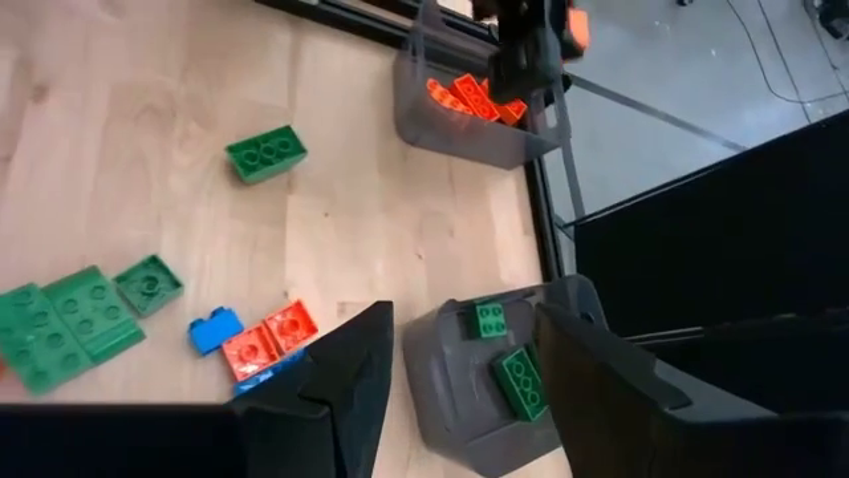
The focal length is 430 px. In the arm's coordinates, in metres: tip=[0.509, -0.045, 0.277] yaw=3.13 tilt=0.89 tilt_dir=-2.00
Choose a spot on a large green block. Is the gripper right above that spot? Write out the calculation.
Large green block: pixel (43, 352)
Going straight down, the gripper lands at: (281, 395)
Gap right in the picture ≈ -0.150 m
Gap up in the picture ≈ 0.016 m
Picture right, in the arm's axes = (cos(yaw), sin(yaw)) = (cos(3.13), sin(3.13)) = (-1.000, 0.012)
Picture up, in the arm's axes = (-sin(yaw), cos(yaw)) = (-0.012, -1.000)
Move = gap right × picture right + gap up × picture up = -0.150 × (-1.000, 0.012) + 0.016 × (-0.012, -1.000) = (0.150, -0.018) m
Goal = tip + move = (0.509, -0.045) + (0.150, -0.018) = (0.659, -0.063) m
Distance to move = √(0.150² + (-0.018)²) = 0.151 m
Lined up (within 0.02 m)? 0.151 ≥ 0.02, so no
